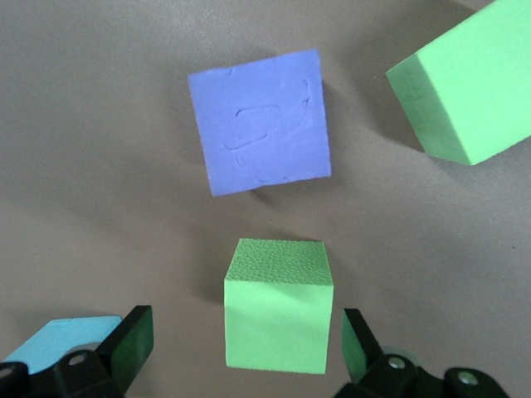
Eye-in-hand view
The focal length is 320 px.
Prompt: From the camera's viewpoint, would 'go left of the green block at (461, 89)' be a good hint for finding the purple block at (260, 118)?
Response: yes

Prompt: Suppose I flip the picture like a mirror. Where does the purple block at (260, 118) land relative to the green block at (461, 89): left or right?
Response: right

